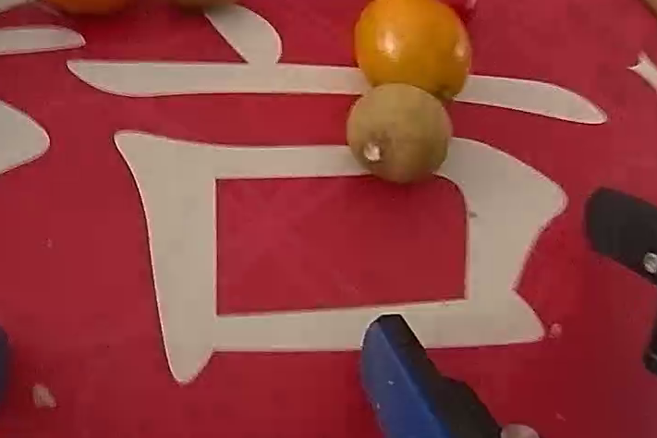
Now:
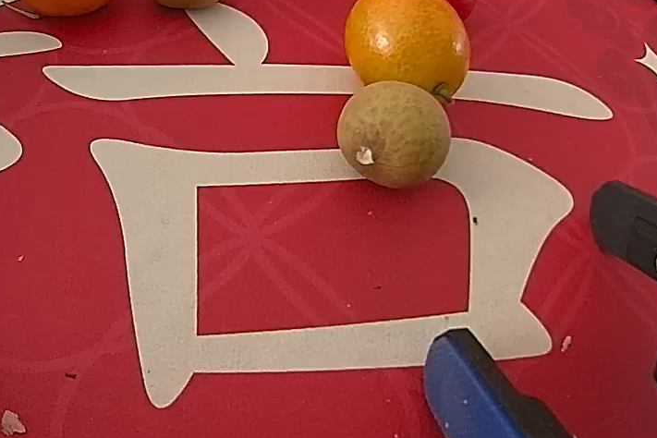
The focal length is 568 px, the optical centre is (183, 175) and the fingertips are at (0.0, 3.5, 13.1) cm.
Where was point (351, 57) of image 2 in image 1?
[360, 59]
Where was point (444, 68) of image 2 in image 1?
[447, 73]
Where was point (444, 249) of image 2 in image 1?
[444, 240]
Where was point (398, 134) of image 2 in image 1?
[404, 133]
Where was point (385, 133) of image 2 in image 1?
[392, 132]
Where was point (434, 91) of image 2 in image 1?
[437, 94]
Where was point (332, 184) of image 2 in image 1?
[341, 178]
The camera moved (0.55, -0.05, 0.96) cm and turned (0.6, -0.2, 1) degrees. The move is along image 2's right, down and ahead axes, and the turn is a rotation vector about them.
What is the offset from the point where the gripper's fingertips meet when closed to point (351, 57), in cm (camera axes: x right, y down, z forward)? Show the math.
Match in image 1: (360, 59)
Lens distortion: small
With the camera's turn undone = (360, 59) rotated by (-0.6, 0.2, -1) degrees = (360, 62)
Parallax in x = 360 - 351 = 9 px, too small to triangulate
Depth by eye ≈ 14.4 cm
Right of the camera ≈ 4.5 cm
Down from the camera ≈ -3.1 cm
Offset = (right, down, depth) - fingertips = (4.5, -3.1, 14.4) - (0.0, 3.5, 13.1) = (4.5, -6.6, 1.3) cm
Between the fingers? no
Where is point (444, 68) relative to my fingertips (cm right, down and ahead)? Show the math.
Match in image 1: (447, 73)
Lens distortion: too large to triangulate
Depth by eye ≈ 13.1 cm
Right of the camera ≈ 6.6 cm
Down from the camera ≈ -2.7 cm
Offset = (right, down, depth) - fingertips = (6.6, -2.7, 13.1) - (0.0, 3.5, 13.1) = (6.6, -6.2, 0.0) cm
Between the fingers? no
